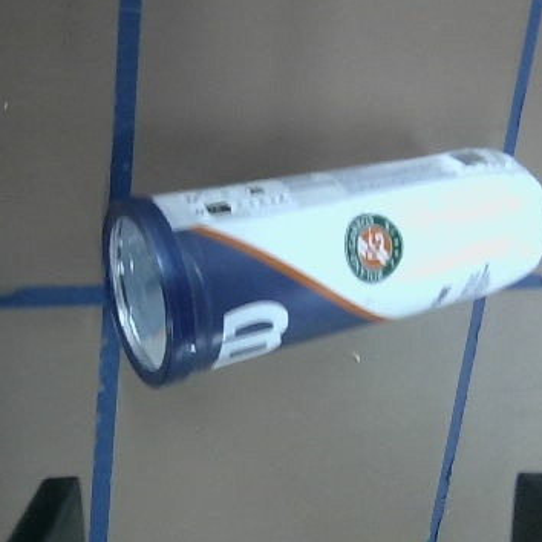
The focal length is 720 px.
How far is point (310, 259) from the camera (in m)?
0.29
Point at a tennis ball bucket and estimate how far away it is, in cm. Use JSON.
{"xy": [227, 274], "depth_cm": 27.0}
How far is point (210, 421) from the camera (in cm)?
37.8
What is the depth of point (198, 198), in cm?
28.4
